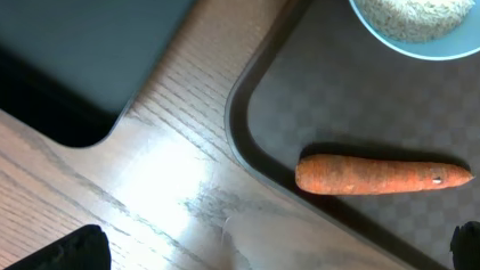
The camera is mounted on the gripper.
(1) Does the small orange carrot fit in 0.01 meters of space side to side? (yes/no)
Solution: no
